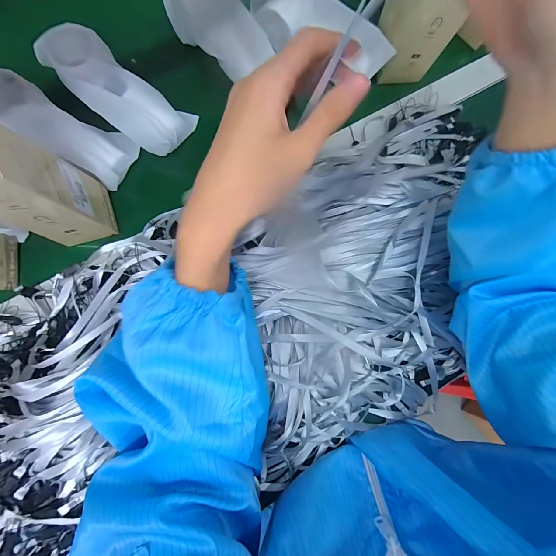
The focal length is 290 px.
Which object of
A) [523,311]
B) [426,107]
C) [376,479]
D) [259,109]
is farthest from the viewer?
[426,107]

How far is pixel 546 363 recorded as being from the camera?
222mm

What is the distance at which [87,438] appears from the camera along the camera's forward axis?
25.2 centimetres

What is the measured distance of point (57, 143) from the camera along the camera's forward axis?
0.318 m

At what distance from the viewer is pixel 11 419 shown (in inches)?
10.04

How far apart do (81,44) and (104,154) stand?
122 mm

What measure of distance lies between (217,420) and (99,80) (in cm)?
38.4

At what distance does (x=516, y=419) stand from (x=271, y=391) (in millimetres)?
217

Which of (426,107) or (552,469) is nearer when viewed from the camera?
(552,469)

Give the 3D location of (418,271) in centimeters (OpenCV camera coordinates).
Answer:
(14.9, -0.7, 30.8)

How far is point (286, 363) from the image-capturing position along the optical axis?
0.291m

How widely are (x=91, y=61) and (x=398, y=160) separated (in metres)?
0.372

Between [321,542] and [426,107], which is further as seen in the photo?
[426,107]

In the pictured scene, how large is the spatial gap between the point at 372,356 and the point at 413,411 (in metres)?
0.096

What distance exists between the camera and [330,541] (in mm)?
238

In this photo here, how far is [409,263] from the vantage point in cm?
31.1

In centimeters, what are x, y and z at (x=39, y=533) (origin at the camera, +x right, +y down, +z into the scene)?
(-22.7, 24.4, 27.6)

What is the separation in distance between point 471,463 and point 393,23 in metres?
0.492

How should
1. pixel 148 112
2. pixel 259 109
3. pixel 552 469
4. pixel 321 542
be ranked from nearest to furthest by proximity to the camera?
pixel 259 109 < pixel 552 469 < pixel 321 542 < pixel 148 112

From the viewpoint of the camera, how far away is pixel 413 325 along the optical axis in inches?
12.50

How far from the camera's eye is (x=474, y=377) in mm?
299

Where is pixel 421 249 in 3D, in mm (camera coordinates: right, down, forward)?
(153, -31, 309)

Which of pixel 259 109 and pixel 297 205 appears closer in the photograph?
pixel 259 109
